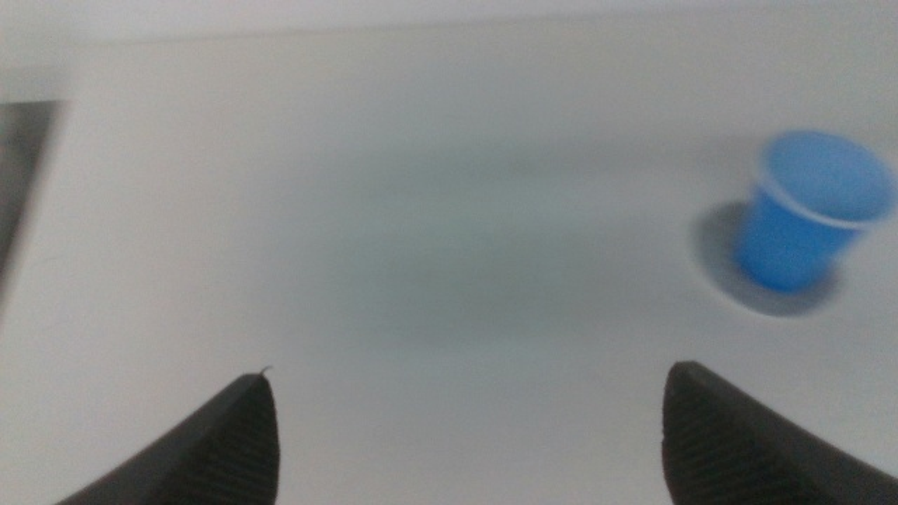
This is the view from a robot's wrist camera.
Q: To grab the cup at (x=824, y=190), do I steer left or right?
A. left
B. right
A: B
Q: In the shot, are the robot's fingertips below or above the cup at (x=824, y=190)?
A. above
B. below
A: B
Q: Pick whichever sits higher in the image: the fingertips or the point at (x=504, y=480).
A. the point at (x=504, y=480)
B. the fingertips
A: B
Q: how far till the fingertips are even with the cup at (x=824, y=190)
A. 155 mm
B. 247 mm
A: B
